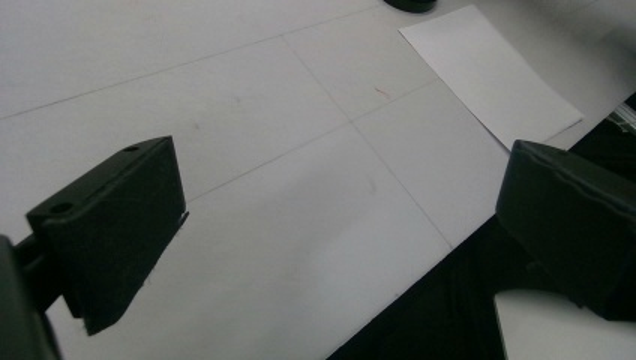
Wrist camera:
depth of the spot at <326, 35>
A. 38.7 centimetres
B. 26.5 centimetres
B. 26.5 centimetres
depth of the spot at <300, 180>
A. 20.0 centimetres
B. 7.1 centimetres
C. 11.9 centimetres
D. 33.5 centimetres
A. 20.0 centimetres
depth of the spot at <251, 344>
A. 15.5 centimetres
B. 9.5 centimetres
A. 15.5 centimetres
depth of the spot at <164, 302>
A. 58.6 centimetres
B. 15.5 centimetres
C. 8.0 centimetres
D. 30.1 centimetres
B. 15.5 centimetres
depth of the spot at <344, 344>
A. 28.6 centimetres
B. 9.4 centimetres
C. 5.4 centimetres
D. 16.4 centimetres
D. 16.4 centimetres
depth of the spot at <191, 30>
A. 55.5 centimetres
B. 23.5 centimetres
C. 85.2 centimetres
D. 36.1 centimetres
B. 23.5 centimetres
